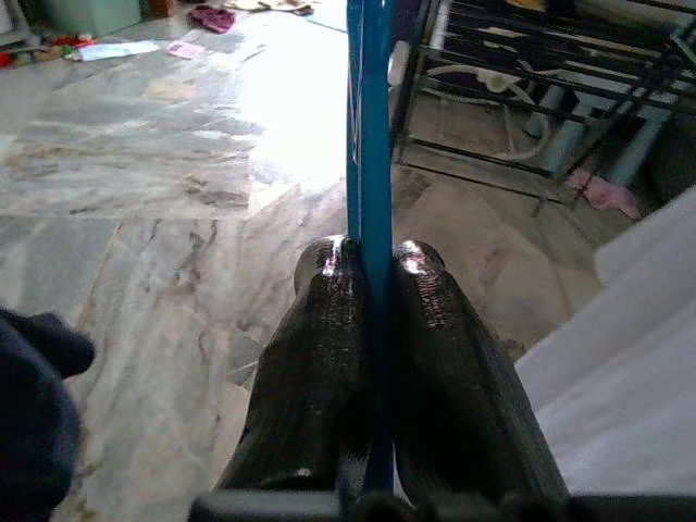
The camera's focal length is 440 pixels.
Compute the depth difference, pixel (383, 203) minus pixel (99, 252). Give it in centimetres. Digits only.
-93.0
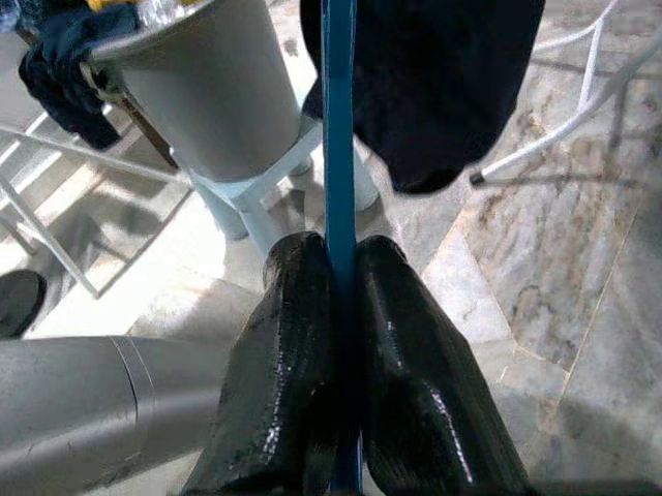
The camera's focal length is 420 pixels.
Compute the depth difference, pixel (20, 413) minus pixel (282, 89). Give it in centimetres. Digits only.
-55.8
